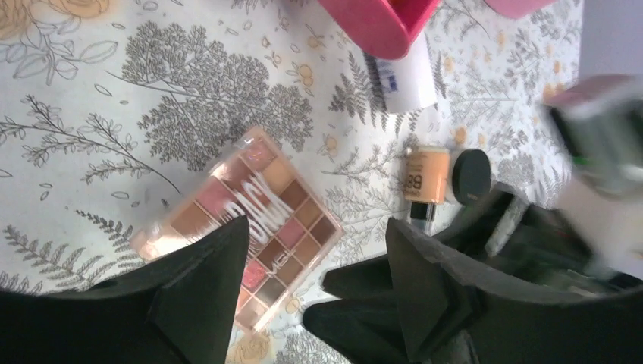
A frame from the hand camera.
Query: Please tell me the depth of pixel x=503, y=163 as seen from the camera. A rough figure will do.
Result: 43 cm
Query: Which one is less deep in the scene, pixel x=391, y=239 or pixel x=295, y=84?
Result: pixel x=391, y=239
Query: Tell me how far into the scene pixel x=229, y=89 sits, measured from the camera. A rough figure will do.
Result: 22 cm
Query: Between pixel x=140, y=246 and pixel x=144, y=167, how far is it? A rough figure will do.
Result: 5 cm
Query: Where along the depth axis is pixel x=144, y=167, counting from the camera? A rough figure will do.
Result: 19 cm
